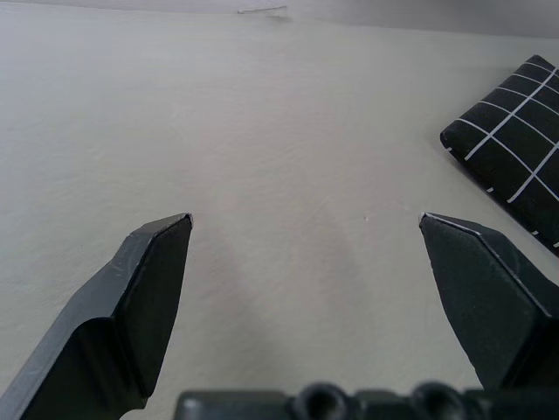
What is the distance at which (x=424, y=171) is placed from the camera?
0.214 meters

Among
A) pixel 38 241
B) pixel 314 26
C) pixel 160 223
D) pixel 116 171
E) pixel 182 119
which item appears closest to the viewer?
pixel 160 223

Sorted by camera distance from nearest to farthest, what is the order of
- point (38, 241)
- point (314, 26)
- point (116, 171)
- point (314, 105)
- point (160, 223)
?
1. point (160, 223)
2. point (38, 241)
3. point (116, 171)
4. point (314, 105)
5. point (314, 26)

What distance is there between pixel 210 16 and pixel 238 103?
0.278 ft

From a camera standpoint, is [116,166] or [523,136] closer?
[116,166]

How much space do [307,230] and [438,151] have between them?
123mm

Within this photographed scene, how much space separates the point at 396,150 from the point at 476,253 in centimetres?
15.1

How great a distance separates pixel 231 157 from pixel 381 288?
0.096 metres

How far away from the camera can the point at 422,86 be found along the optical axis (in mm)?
265

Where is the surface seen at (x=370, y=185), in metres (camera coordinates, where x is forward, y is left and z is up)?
(0.192, -0.051, 0.014)

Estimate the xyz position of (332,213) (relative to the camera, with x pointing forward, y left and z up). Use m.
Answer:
(0.174, -0.027, -0.001)

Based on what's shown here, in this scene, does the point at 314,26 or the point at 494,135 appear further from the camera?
the point at 314,26

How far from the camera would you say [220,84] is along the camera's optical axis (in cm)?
20.2

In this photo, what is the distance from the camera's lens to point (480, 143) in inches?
8.62

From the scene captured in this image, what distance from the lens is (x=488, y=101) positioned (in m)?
0.255

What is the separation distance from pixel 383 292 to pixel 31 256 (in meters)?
0.144

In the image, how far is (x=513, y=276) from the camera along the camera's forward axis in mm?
65

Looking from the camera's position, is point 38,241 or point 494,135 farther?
point 494,135

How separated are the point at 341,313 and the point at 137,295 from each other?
0.332ft

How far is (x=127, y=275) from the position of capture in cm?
6.6

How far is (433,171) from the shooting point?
216 mm

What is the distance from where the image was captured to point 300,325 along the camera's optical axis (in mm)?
140

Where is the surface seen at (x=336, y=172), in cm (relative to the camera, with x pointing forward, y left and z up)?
(19.0, -3.2, 2.1)
